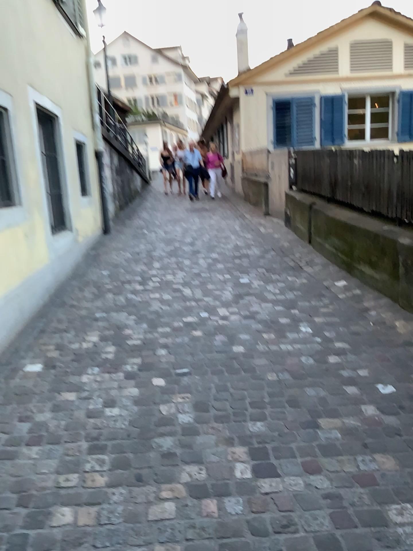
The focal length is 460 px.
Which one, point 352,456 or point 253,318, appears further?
point 253,318

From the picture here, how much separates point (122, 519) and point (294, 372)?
1478 mm

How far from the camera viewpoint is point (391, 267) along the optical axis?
13.1ft

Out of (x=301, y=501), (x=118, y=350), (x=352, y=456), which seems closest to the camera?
(x=301, y=501)

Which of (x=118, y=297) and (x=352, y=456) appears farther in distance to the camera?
(x=118, y=297)

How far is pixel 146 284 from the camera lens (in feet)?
16.1

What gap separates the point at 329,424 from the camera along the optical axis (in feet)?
7.65

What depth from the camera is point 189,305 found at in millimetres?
4176

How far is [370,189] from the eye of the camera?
14.6 feet

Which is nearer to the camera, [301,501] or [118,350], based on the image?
[301,501]

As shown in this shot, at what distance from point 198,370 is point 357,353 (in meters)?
1.11

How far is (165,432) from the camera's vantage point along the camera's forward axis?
228 cm

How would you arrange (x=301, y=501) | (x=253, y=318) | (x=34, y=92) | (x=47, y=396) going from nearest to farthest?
(x=301, y=501)
(x=47, y=396)
(x=253, y=318)
(x=34, y=92)

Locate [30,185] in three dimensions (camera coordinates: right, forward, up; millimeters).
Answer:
(-1519, 3951, 730)

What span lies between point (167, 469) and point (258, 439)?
18.5 inches

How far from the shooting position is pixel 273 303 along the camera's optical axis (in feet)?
13.8

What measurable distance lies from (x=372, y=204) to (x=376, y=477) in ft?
10.0

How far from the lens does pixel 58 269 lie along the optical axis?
4578 millimetres

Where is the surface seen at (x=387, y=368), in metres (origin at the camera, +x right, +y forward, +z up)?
(1.16, 2.91, -0.63)

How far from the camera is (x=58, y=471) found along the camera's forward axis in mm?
2000

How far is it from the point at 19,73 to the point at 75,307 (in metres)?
2.08

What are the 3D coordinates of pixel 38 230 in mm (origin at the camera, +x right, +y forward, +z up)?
(-1488, 4070, 349)

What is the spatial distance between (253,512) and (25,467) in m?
1.02
